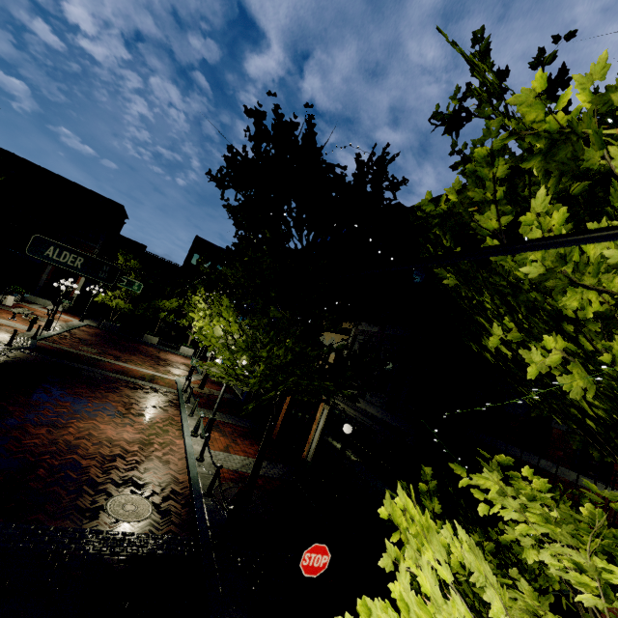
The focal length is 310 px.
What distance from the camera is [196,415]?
14539 millimetres

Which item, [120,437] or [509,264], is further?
[120,437]

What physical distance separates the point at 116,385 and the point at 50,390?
338cm

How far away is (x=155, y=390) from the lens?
16.5m

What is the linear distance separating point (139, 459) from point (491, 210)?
10.8 meters

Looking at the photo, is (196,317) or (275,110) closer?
(275,110)

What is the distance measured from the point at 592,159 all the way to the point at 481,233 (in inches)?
52.0

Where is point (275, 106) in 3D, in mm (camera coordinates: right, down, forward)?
(-676, -4102, 6266)

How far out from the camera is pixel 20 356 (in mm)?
14008

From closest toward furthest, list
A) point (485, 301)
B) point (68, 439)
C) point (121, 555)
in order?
point (485, 301) < point (121, 555) < point (68, 439)

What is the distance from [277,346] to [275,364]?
0.43 meters

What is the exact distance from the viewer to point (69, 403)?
1119 centimetres

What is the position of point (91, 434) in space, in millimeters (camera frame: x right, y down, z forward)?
(-6794, 3901, 9641)

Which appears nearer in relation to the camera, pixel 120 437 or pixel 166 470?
pixel 166 470

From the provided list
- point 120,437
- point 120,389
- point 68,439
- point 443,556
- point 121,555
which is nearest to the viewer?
point 443,556

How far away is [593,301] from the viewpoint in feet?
5.67

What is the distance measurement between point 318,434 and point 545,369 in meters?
11.4

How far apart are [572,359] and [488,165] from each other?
57.9 inches

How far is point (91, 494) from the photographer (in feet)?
23.0

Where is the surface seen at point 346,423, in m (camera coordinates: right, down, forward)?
(1.37, 4.22, 11.38)

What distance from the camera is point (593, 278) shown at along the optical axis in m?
1.44

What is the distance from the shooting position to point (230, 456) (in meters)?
11.5

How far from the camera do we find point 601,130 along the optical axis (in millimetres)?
1235
